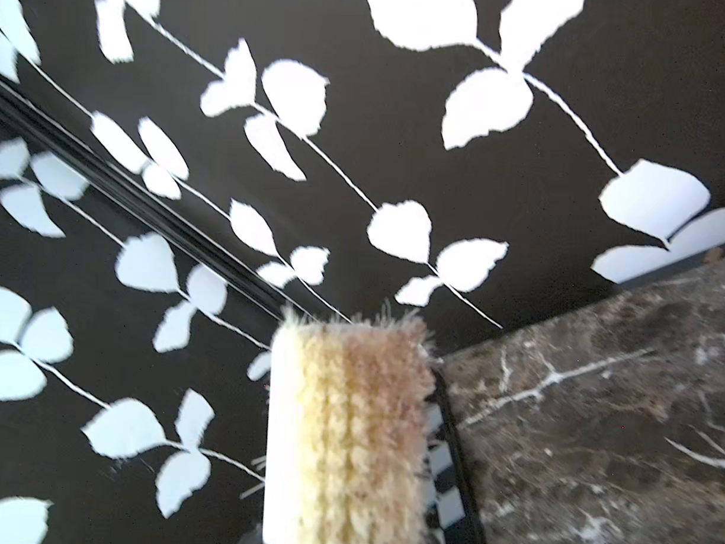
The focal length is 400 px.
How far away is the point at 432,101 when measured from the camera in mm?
434

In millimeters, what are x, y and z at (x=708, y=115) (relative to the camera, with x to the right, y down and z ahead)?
(293, -121, 377)

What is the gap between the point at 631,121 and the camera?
1.297ft

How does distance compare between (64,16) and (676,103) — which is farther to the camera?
(64,16)

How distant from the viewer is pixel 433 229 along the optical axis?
21.26 inches

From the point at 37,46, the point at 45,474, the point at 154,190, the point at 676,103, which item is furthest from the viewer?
the point at 154,190

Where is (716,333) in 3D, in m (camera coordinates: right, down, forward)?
(0.306, 0.052, 0.366)

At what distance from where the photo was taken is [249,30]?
1.448ft

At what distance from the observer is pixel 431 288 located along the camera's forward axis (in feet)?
2.015

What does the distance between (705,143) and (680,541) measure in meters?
0.314

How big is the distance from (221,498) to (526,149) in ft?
1.984

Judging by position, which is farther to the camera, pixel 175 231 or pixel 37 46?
pixel 175 231

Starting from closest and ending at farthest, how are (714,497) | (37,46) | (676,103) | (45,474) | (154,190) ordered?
(714,497), (676,103), (45,474), (37,46), (154,190)

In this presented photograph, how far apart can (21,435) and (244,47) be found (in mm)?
530

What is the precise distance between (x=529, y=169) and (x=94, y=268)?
626 millimetres

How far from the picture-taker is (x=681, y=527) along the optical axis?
0.972ft

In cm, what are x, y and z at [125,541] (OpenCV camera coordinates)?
(-32.4, 34.2, 48.8)

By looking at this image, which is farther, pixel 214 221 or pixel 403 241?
pixel 214 221

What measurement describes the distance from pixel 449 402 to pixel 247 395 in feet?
1.113

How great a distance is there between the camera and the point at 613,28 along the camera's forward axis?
35.6 cm

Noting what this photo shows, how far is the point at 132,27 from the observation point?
480 millimetres

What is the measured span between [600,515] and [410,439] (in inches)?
14.59

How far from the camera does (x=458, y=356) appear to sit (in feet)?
2.053
